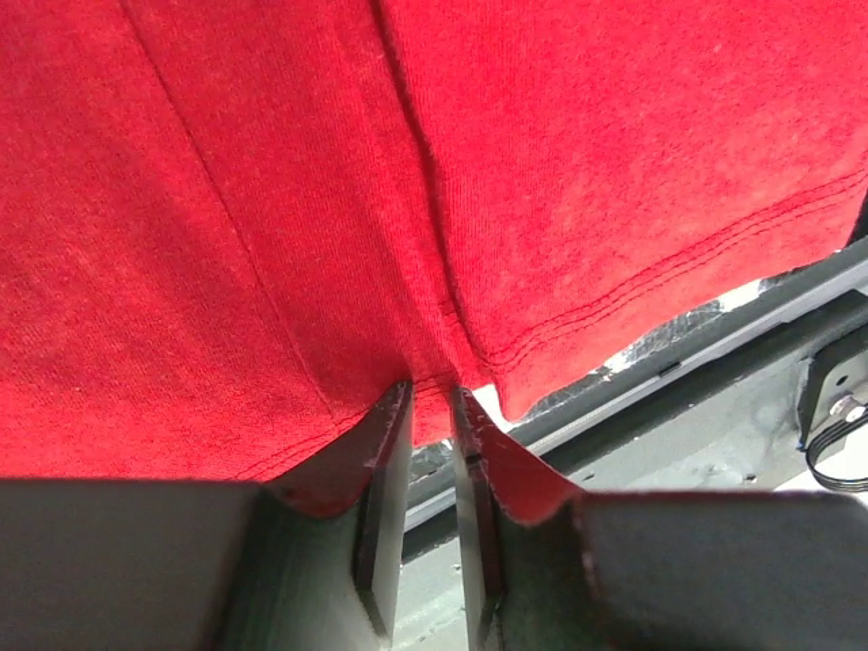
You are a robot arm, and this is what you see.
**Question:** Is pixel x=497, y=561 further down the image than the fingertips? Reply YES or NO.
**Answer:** YES.

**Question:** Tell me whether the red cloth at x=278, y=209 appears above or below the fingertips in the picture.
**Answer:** Above.

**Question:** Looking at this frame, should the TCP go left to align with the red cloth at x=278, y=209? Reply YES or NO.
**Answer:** YES.

